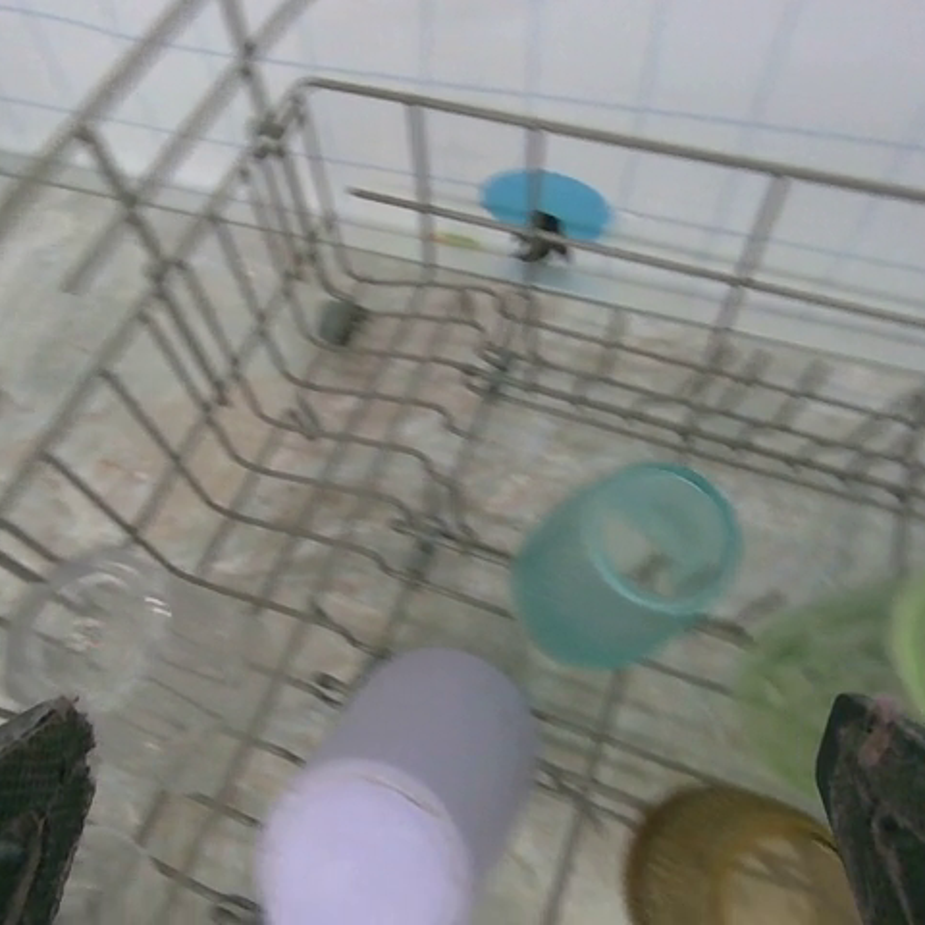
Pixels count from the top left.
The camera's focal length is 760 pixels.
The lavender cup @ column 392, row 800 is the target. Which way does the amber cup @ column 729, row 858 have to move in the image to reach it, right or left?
Left.

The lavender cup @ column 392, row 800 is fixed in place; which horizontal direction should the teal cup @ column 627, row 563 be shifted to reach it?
Left.

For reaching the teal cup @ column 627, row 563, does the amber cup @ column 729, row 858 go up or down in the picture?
Up.

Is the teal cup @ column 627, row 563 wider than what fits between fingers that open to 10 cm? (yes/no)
No.

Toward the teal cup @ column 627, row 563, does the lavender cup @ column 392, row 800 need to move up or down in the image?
Up.

